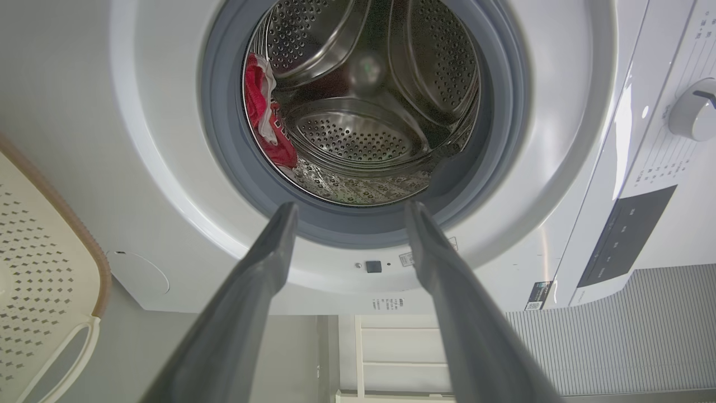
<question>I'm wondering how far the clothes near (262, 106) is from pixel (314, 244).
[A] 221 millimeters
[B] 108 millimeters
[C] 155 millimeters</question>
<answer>A</answer>
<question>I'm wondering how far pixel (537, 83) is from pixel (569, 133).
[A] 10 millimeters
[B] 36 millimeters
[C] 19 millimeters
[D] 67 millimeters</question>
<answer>D</answer>
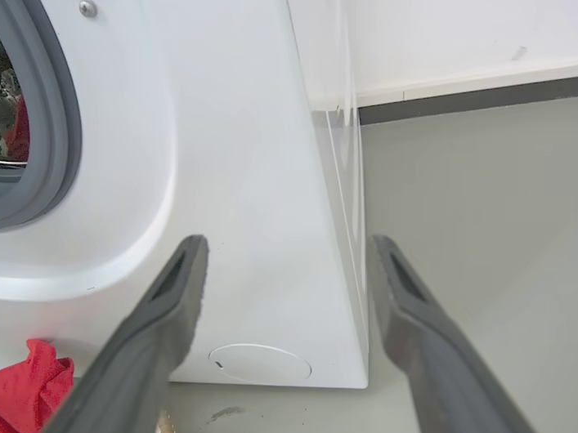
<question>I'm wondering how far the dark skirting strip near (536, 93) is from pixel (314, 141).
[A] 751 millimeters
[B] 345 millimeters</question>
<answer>A</answer>
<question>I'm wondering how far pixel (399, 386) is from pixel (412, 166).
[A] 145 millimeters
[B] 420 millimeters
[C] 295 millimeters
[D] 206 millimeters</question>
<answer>B</answer>
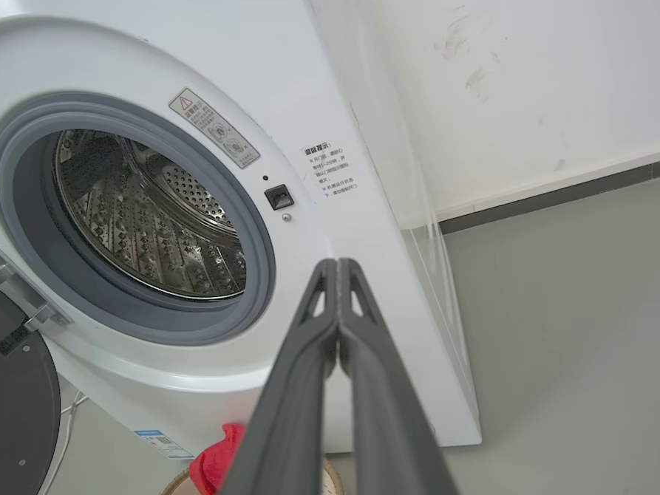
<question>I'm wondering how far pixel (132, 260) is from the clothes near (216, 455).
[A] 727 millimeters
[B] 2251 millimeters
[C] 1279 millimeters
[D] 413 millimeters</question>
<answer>D</answer>
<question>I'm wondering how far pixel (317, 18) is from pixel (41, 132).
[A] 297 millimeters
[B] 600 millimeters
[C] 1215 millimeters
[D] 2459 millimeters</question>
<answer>A</answer>
